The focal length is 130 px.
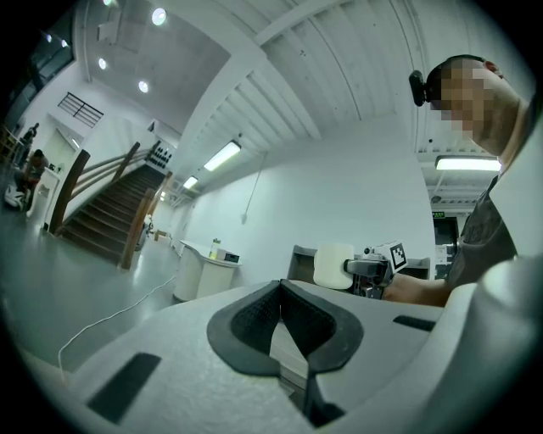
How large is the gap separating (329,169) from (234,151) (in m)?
1.401

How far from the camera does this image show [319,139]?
142.7 centimetres

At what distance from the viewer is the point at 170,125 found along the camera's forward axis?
4.290 metres

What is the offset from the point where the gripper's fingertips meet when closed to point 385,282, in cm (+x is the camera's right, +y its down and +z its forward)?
(22.6, 8.8, 9.2)

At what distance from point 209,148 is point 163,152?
6.729 m

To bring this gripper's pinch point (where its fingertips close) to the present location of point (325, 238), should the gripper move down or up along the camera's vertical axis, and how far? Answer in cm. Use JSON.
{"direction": "down", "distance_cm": 12.6}

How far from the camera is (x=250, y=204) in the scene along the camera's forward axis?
1.812m

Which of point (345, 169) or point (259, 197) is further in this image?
point (259, 197)

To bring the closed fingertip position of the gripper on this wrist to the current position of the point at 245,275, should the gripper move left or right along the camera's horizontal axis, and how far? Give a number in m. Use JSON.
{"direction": "left", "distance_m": 0.337}

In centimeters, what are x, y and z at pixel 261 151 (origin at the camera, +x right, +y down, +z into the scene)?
(-23.2, -117.5, 216.0)

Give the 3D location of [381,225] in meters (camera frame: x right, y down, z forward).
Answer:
(0.737, 0.067, 0.735)

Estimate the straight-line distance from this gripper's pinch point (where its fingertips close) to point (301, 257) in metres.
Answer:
0.941

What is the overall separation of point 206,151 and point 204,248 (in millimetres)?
2173

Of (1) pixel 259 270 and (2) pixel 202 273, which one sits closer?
(2) pixel 202 273

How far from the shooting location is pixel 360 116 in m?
1.104

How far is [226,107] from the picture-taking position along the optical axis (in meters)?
1.419

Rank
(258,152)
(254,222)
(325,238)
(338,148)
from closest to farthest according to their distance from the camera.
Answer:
(325,238), (338,148), (254,222), (258,152)

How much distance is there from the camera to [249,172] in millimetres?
2258

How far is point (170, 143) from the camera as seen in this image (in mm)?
5485

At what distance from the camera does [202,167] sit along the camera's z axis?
10.140 feet

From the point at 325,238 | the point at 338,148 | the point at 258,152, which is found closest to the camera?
the point at 325,238

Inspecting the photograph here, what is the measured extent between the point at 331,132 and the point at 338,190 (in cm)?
88.5

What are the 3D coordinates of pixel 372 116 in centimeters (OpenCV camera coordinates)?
(112.3, -115.4, 103.5)

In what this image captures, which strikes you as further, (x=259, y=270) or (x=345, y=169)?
(x=259, y=270)

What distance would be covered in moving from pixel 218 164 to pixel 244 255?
5.772ft

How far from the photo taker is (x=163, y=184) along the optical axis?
2803 mm

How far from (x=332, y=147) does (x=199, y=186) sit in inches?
181.05
